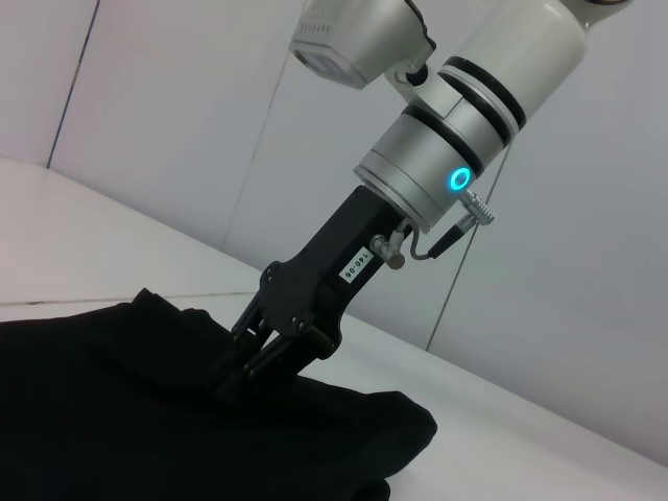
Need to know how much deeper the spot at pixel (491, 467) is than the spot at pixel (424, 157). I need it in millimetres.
128

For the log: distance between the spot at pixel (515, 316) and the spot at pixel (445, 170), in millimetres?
492

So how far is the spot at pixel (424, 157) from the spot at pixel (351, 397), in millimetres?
201

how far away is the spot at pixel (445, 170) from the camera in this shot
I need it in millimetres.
411

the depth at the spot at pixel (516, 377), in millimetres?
845

